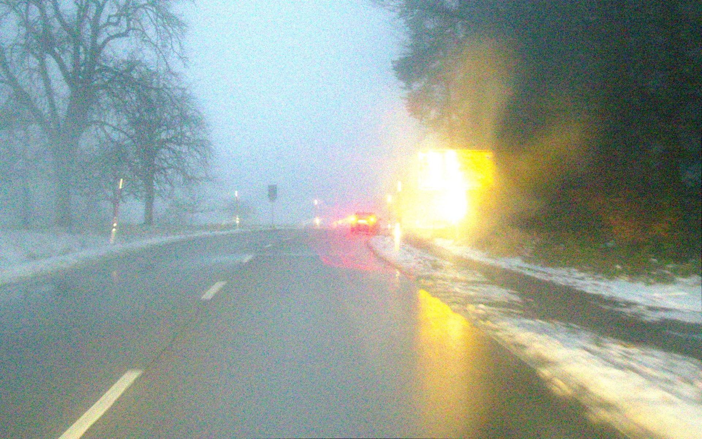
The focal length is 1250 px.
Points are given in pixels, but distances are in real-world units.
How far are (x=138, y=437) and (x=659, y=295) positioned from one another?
15.9m

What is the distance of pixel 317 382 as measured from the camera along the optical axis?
10.4 metres

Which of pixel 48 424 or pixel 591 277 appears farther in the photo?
pixel 591 277

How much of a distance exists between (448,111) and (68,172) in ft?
54.8

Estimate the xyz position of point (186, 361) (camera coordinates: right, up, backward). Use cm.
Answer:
(-150, -135, -1157)

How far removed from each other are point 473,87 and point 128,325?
4050 centimetres

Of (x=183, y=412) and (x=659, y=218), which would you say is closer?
(x=183, y=412)

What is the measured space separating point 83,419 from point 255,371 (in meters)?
2.47

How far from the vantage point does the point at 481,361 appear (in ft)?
179

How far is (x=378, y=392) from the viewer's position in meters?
9.93

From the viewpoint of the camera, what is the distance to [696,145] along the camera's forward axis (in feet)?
86.7

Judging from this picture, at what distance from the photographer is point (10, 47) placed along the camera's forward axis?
5402 centimetres

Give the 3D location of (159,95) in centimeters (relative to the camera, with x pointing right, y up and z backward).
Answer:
(-802, 504, -5322)

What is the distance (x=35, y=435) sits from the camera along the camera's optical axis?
808 centimetres

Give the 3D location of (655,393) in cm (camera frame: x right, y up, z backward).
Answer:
(229, -132, -936)

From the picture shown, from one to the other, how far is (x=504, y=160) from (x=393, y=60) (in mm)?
6473

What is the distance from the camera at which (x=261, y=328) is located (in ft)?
48.1

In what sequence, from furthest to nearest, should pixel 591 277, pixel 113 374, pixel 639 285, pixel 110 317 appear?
pixel 591 277
pixel 639 285
pixel 110 317
pixel 113 374

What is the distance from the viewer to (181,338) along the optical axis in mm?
13394

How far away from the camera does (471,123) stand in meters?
54.6

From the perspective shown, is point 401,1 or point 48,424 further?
point 401,1

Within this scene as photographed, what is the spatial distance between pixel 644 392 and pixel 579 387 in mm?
715

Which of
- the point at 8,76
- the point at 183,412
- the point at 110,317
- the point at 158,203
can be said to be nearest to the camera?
the point at 183,412
